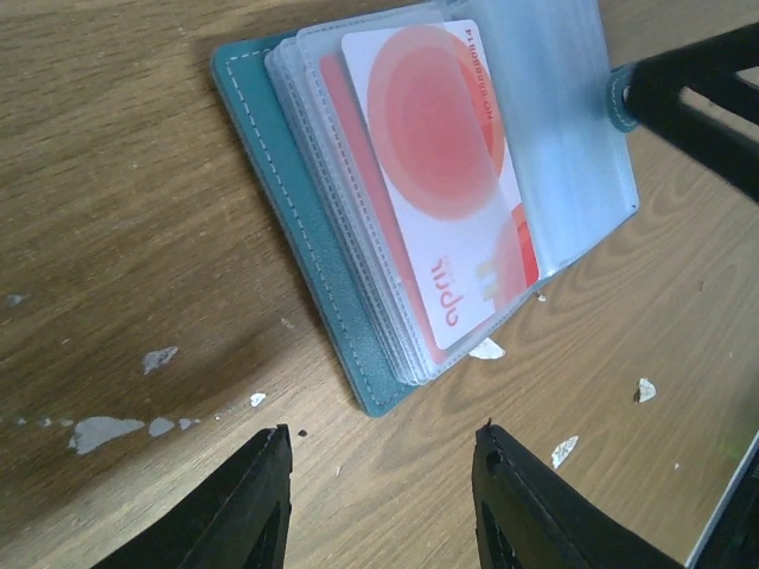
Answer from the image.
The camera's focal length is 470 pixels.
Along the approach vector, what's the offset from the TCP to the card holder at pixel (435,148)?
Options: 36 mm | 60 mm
60 mm
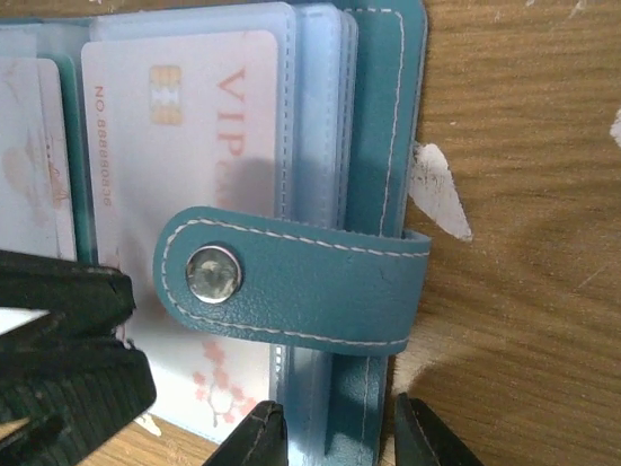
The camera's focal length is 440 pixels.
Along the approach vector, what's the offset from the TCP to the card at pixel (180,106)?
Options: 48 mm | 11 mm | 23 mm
23 mm
